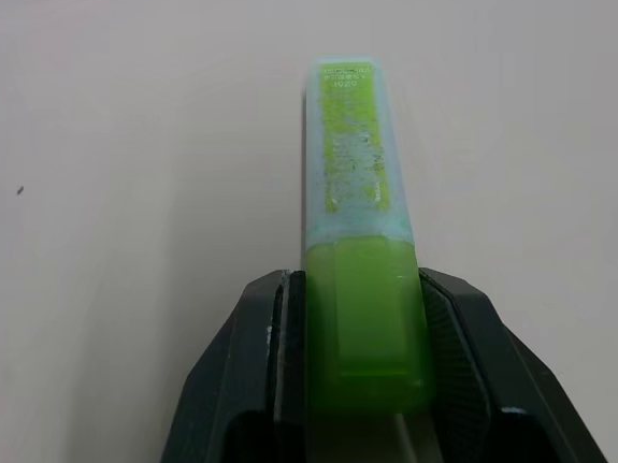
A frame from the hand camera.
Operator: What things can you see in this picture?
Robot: I can see a green and pale blue highlighter-like object, two black gripper fingers and a plain pale surface.
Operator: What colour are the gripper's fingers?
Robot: The gripper's fingers are black.
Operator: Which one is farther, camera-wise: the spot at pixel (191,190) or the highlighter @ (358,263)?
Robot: The spot at pixel (191,190) is the more distant one.
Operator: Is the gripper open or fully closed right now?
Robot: Partly open, around an object.
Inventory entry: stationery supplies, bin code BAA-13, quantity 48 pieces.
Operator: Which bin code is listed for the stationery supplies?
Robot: The bin code listed for the stationery supplies is BAA-13.
